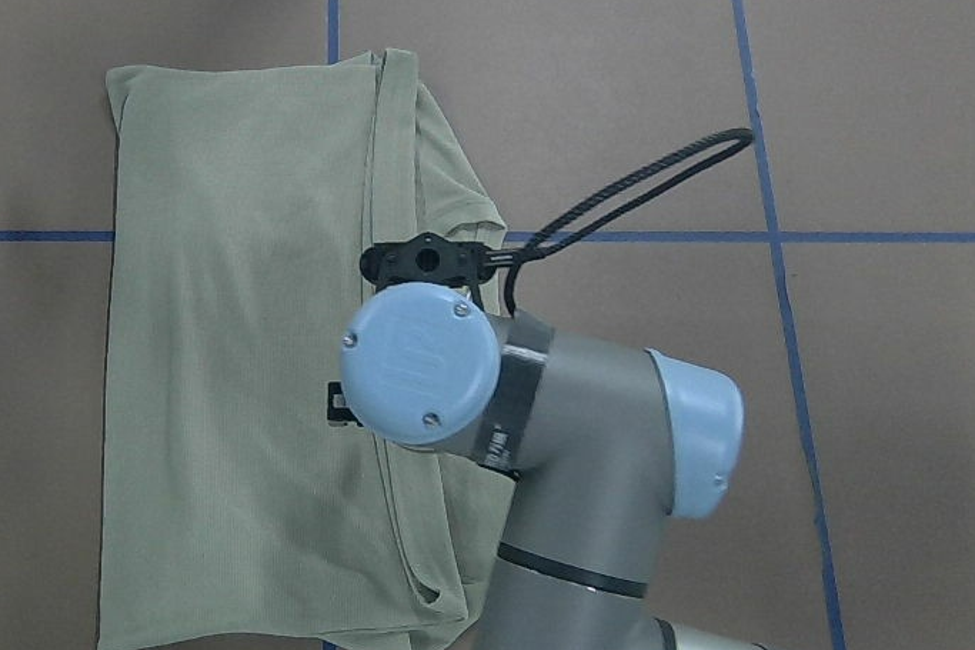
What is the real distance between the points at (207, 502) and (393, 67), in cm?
43.7
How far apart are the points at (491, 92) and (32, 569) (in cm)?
59.5
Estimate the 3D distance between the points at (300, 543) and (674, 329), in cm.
37.2
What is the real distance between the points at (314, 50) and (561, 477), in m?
0.628
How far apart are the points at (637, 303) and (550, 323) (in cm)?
8.2
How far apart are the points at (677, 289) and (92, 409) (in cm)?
52.1
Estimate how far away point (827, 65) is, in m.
0.971
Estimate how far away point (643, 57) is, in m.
0.972
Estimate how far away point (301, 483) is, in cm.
80.7
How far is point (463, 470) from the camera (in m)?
0.815
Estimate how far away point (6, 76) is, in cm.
95.5
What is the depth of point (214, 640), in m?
0.770
